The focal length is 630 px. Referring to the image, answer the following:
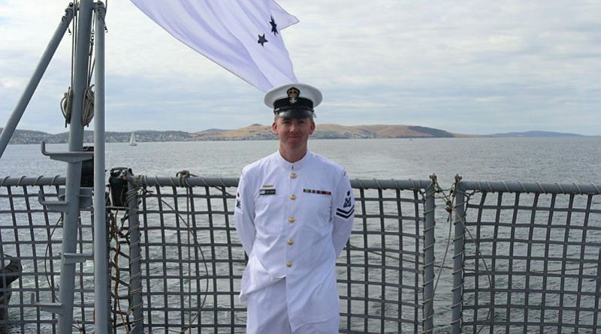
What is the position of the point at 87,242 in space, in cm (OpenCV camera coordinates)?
(-179, 63, 528)

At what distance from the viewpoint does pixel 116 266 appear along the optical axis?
508cm

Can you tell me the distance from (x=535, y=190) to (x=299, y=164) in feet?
6.70

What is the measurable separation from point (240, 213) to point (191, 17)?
4.42 ft

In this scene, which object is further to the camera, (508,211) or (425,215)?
(508,211)

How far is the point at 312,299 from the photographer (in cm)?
331

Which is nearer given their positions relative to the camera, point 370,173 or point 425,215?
point 425,215

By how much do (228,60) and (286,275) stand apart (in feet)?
4.82

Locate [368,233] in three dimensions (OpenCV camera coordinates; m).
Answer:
(0.55, 0.53, 5.07)

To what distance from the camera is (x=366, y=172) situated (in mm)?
57844

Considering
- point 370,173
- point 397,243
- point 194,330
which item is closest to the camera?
point 194,330

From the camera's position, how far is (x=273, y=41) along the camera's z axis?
4.39 metres

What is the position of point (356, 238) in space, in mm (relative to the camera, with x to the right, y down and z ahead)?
(1782, 2272, 19984)

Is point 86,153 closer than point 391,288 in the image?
Yes

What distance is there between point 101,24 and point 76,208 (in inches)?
47.1

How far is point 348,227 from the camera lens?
143 inches

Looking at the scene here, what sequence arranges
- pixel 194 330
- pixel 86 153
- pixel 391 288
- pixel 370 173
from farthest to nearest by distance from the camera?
pixel 370 173 > pixel 391 288 > pixel 194 330 > pixel 86 153

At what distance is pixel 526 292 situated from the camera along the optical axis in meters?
4.91

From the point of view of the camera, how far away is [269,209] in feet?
11.2

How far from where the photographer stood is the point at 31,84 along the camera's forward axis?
395 cm

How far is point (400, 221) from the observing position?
5027mm

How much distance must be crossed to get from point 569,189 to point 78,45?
349cm

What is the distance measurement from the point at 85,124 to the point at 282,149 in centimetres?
141
